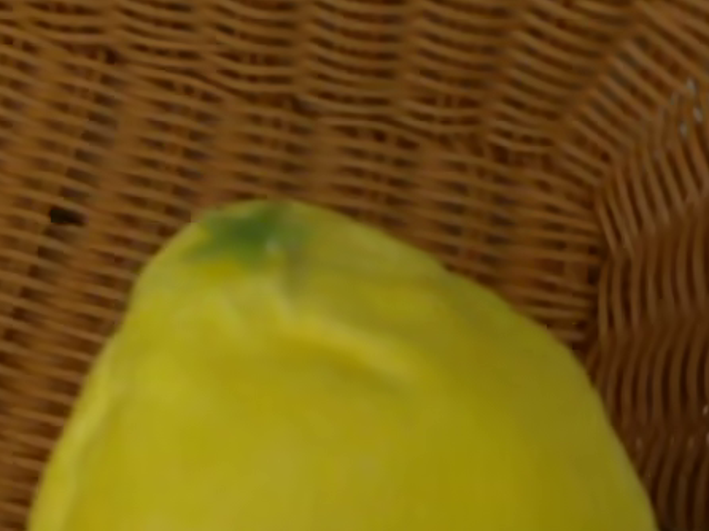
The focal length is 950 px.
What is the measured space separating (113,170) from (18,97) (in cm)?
3.2

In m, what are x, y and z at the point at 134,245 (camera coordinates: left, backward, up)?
(0.055, -0.237, 0.005)

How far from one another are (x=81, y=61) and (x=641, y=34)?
5.42 inches

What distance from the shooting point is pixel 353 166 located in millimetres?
248

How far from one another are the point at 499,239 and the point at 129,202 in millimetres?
95

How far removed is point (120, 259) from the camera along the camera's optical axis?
23.6cm

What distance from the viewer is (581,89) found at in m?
0.239

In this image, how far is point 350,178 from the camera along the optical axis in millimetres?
247

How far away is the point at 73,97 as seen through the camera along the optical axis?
9.74 inches

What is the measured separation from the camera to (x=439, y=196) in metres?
0.248

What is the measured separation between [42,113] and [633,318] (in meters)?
0.156

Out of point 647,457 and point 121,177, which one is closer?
point 647,457

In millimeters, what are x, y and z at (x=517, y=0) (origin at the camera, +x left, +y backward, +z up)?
(-37, -223, 60)

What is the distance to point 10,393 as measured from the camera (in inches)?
8.90

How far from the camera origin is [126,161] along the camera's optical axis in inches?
9.62

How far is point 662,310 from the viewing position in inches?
8.58

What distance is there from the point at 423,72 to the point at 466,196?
3.3 cm

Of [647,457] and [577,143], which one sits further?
[577,143]

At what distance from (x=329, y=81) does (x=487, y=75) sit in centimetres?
4.0

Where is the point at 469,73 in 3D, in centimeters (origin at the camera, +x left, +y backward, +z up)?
(-2.8, -23.9, 4.7)
